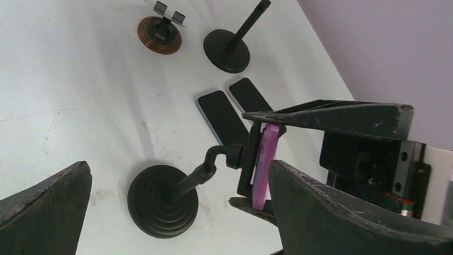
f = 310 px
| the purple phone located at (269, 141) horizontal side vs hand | Right. |
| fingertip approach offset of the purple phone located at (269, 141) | 0.06 meters. |
